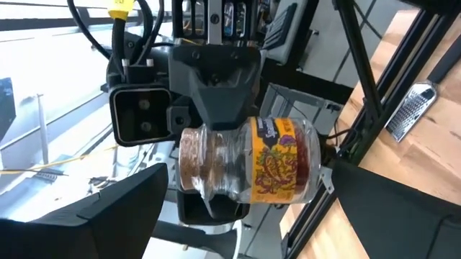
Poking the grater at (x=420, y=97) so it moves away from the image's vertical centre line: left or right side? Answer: Left
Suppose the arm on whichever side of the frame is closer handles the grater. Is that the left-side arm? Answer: No
